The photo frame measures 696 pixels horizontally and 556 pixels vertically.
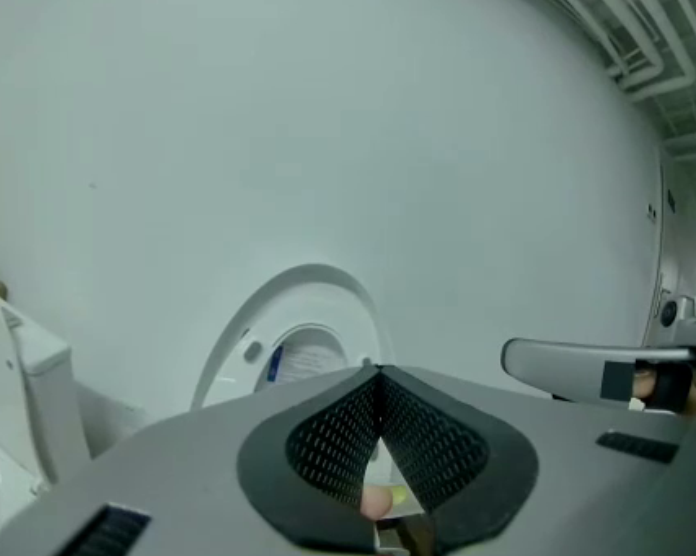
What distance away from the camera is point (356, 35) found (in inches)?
20.30

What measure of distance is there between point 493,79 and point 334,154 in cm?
66.0

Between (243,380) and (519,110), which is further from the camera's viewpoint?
(519,110)

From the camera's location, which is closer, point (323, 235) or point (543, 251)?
point (323, 235)

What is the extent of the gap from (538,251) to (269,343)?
34.37 inches

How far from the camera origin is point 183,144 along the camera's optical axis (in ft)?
1.65

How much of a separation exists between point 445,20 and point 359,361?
1135 mm

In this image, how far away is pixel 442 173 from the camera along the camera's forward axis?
0.61 metres

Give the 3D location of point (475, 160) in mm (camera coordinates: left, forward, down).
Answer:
(-382, 624, -350)

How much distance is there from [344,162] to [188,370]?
2.182ft

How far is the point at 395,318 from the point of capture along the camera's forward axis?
2.100 feet

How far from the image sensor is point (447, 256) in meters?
0.65

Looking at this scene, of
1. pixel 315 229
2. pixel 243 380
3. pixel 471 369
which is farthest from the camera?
pixel 471 369

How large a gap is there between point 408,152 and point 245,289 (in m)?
0.54

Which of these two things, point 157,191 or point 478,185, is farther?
point 478,185

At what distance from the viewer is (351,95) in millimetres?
545

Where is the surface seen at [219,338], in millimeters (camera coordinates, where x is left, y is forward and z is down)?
(235, 431, 114)

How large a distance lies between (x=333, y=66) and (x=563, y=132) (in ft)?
3.12

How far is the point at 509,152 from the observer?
0.64 metres

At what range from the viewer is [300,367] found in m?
0.53

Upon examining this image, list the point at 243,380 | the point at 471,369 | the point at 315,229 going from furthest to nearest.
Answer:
the point at 471,369
the point at 315,229
the point at 243,380

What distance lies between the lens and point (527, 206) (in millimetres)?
675

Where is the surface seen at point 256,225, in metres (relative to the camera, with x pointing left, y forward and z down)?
(0.217, 0.559, -0.119)
